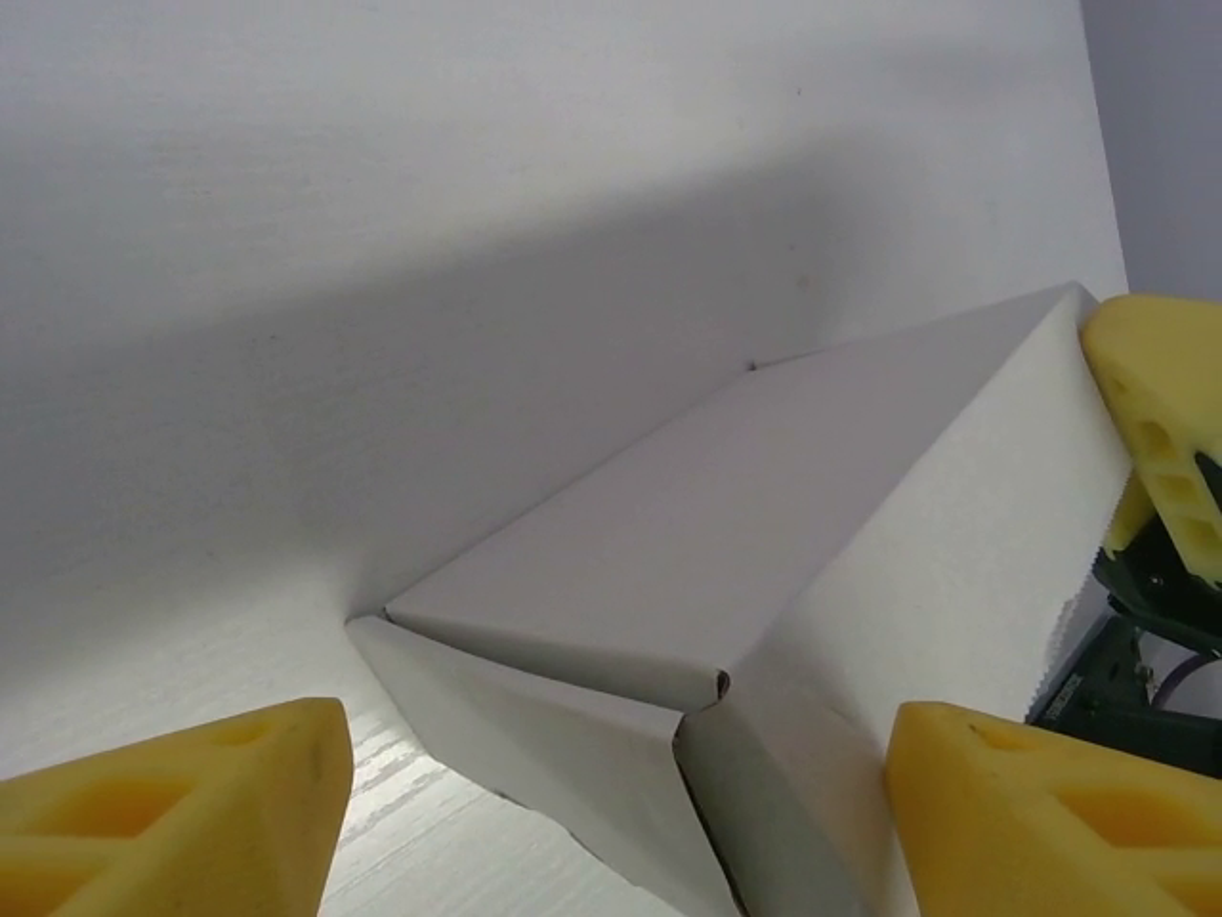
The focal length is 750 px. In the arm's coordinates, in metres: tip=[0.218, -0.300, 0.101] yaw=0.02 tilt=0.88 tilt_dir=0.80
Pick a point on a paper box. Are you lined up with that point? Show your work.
Paper box: pixel (802, 516)
Spot straight below the gripper: (620, 736)
Gap right in the image ≈ 0.033 m
Gap up in the image ≈ 0.027 m
Image right, in the arm's axes = (cos(yaw), sin(yaw)) = (cos(0.02), sin(0.02)) = (1.000, 0.020)
Image up, in the arm's axes = (-sin(yaw), cos(yaw)) = (-0.020, 1.000)
Move = gap right * image right + gap up * image up = 0.033 * (1.000, 0.020) + 0.027 * (-0.020, 1.000) = (0.032, 0.028) m
Target = tip + move = (0.218, -0.300) + (0.032, 0.028) = (0.250, -0.272) m
Distance to move = sqrt(0.032^2 + 0.028^2) = 0.043 m
Lined up (within 0.02 m)? 0.043 >= 0.02, so no
